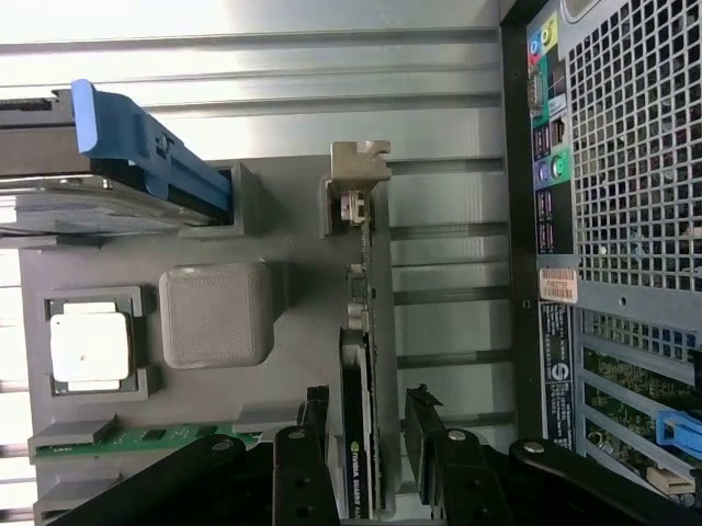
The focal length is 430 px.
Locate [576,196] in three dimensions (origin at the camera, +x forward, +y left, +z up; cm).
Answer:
(20.9, -11.0, 3.5)

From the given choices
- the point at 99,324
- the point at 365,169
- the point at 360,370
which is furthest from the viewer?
the point at 99,324

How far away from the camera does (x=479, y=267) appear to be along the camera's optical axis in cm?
26.7

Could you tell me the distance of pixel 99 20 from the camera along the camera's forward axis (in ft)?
0.842

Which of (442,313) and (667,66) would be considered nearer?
(667,66)

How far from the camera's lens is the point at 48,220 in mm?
169

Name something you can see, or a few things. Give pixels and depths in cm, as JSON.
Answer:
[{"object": "blue clip", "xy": [143, 148], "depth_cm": 11.2}, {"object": "grey holder tray", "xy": [286, 219], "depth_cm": 25.7}]

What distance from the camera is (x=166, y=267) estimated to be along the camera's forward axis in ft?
0.826

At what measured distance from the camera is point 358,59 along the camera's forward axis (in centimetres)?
26.3

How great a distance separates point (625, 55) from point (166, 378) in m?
0.277

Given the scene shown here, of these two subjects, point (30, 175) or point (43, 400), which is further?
point (43, 400)

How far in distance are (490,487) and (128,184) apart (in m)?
0.115

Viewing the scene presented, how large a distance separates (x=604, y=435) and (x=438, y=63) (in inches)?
9.20

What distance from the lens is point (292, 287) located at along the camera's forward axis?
0.258 m

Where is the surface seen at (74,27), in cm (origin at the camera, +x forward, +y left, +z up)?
(25.7, 16.6, 14.4)

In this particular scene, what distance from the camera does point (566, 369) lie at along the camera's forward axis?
9.95 inches

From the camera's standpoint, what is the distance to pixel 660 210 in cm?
15.6

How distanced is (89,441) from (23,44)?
0.235m
